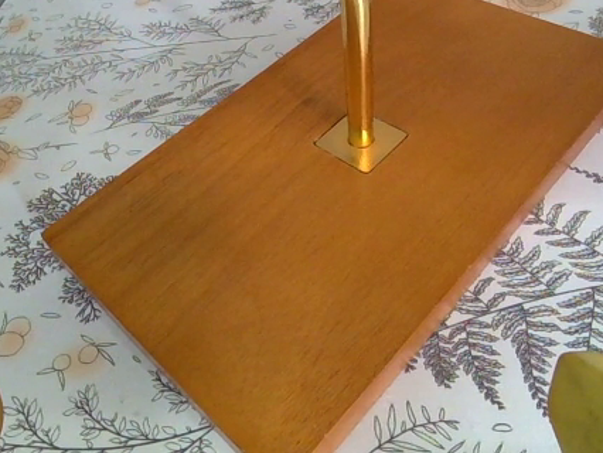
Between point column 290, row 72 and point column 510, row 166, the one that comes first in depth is point column 510, row 166.
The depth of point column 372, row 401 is 6.3 inches.
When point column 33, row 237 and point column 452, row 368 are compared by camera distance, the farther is point column 33, row 237.
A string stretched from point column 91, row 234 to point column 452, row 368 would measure 5.0 inches.
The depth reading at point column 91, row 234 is 7.5 inches.
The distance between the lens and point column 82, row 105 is 10.4 inches.
